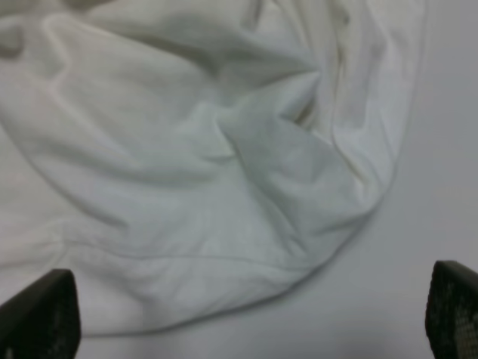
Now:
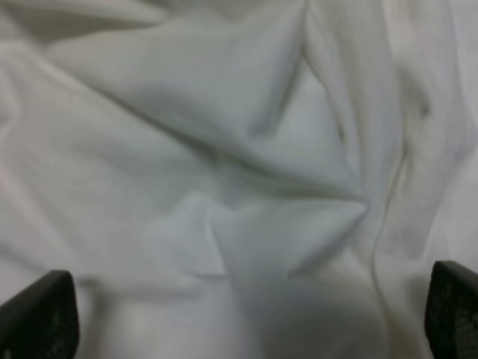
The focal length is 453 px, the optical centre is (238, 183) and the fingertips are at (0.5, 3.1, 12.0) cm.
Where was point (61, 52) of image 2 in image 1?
[97, 13]
